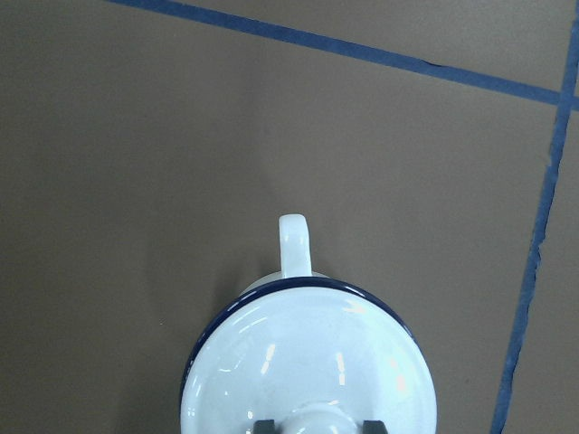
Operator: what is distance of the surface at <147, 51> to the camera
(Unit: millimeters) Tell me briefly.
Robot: Seen from the camera, the surface at <147, 51> lies at a depth of 279 mm.
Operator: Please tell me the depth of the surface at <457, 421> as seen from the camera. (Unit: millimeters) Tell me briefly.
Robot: Seen from the camera, the surface at <457, 421> lies at a depth of 283 mm.
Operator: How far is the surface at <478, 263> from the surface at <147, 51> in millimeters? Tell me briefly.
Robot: Taking depth into account, the surface at <478, 263> and the surface at <147, 51> are 263 mm apart.
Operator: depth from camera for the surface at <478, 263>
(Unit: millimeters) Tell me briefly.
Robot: The surface at <478, 263> has a depth from the camera of 284 mm.
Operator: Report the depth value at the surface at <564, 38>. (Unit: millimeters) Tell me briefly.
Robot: The surface at <564, 38> appears at a camera distance of 288 mm.
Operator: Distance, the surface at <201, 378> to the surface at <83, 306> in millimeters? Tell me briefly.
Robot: Measured in 3D, the distance from the surface at <201, 378> to the surface at <83, 306> is 143 mm.
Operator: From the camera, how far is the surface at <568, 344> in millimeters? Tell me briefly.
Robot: Along the camera's viewing axis, the surface at <568, 344> is 286 mm out.
